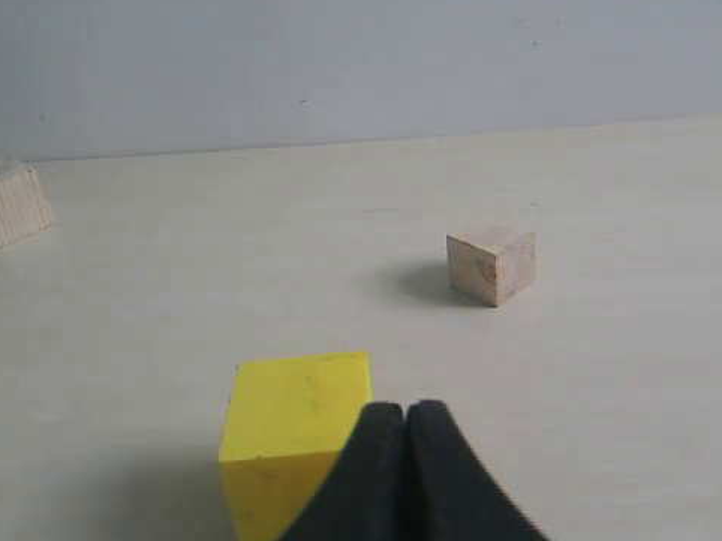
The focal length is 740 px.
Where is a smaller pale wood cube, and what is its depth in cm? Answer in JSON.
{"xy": [490, 257], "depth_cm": 43.8}
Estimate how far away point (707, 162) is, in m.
0.597
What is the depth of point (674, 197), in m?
0.554
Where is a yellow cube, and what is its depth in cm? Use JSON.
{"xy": [297, 406], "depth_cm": 31.0}
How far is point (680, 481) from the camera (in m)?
0.336
